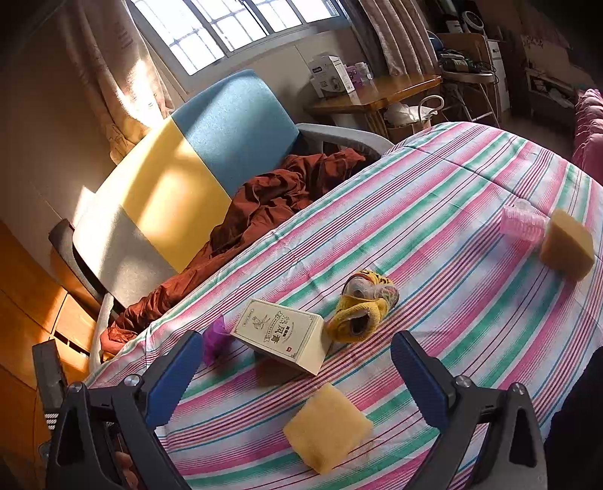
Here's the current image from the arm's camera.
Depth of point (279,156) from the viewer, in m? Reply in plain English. The estimated depth of point (279,156) from the camera is 0.818 metres.
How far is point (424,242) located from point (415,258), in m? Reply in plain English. A straight line from point (424,242) to point (415,258) would be 0.027 metres long.
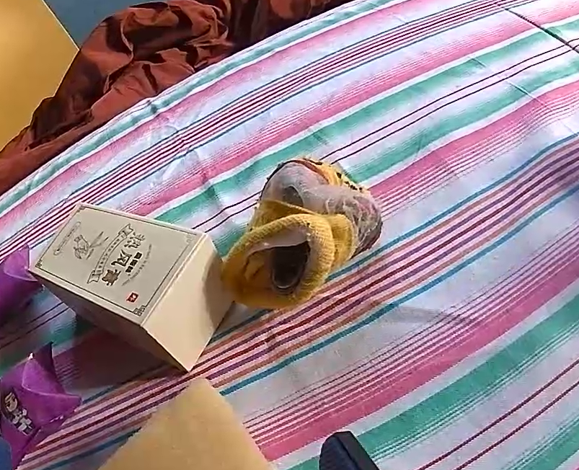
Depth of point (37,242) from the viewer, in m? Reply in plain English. The estimated depth of point (37,242) from the camera is 0.298 metres.
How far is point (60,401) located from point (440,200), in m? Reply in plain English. A straight line from point (60,401) to point (440,200) would be 0.224 metres long.
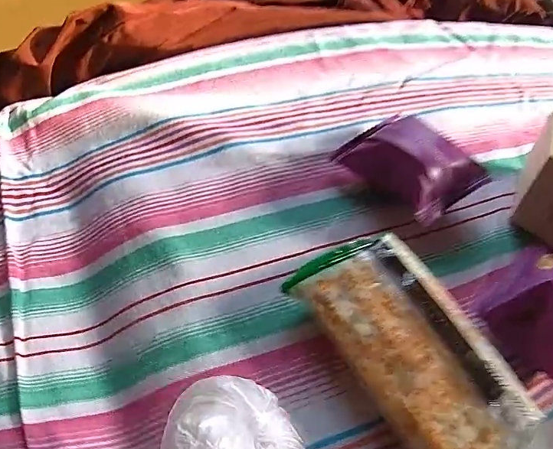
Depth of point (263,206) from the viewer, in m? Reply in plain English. The estimated depth of point (263,206) from the camera is 0.217 metres.
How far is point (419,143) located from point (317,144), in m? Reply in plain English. A straight line from point (419,143) to point (317,144) would be 0.057 metres long.
